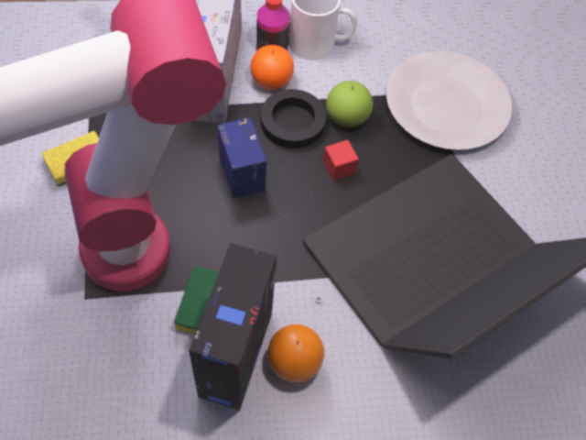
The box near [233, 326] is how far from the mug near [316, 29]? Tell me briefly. The distance separating the mug near [316, 29] and the box near [233, 326] is roughly 63.9 cm.
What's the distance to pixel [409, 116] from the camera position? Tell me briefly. The estimated depth of pixel [409, 116] from the camera is 128.9 cm.
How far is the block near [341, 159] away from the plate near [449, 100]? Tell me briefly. The distance separating the block near [341, 159] and the plate near [449, 100] is roughly 27.3 cm.
